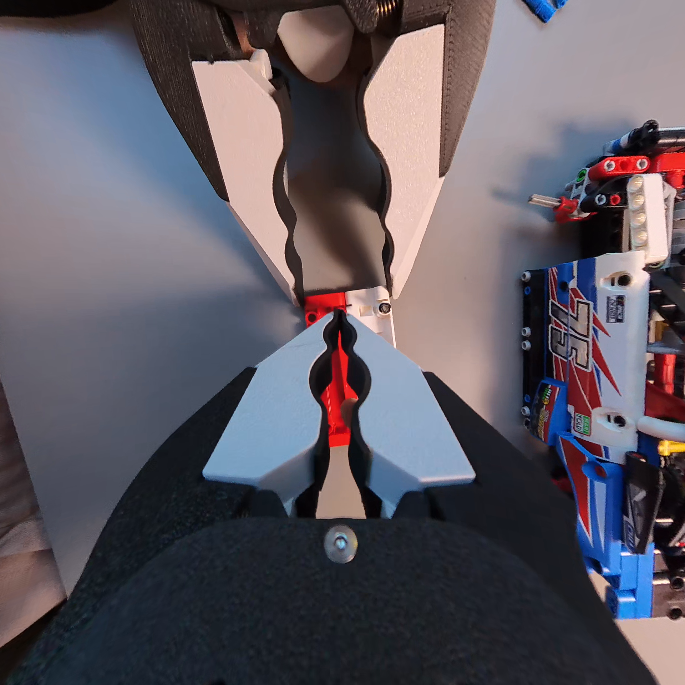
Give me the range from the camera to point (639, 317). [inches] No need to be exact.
5 inches

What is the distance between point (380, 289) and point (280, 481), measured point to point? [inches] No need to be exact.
4 inches

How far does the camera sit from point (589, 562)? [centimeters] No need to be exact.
14 centimeters

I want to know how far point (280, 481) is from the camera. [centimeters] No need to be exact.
7 centimeters

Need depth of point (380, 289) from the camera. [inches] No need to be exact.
6 inches

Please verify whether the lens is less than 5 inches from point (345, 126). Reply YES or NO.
NO

